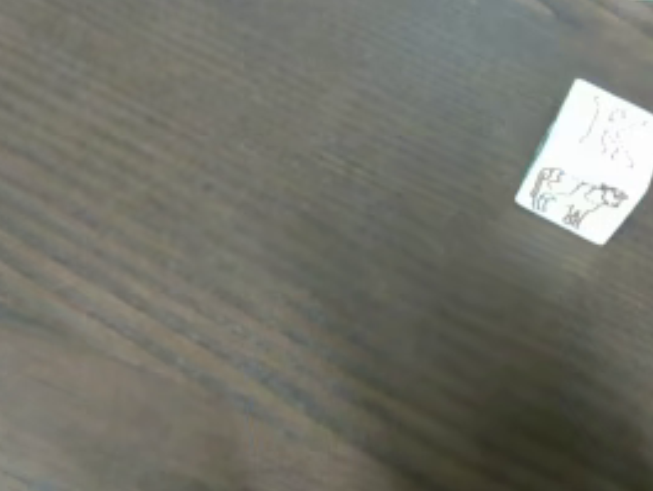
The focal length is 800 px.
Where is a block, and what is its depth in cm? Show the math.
Location: (590, 176)
Opposite edges: (564, 226), (625, 102)
Size in pixels = √((625 - 564)² + (226 - 102)²) = 138 px
Real size ≈ 3.9 cm
Distance = focal length · real size / size in pixels = 800 · 3.9 / 138 = 22.6 cm
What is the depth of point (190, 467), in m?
0.18
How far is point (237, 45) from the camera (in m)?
0.25
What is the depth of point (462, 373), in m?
0.21
